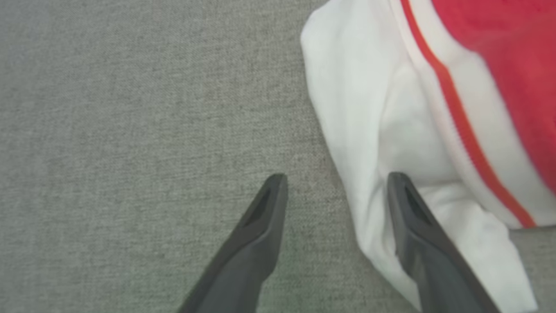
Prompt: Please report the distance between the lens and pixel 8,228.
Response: That's 14.2 centimetres.

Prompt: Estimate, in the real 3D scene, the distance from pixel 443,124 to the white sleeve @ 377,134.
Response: I get 2.0 centimetres.

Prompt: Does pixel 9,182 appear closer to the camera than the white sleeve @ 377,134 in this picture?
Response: no

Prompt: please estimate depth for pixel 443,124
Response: Close to 7.8 centimetres.

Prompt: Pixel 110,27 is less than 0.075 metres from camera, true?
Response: no

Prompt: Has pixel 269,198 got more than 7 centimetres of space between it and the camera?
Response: yes

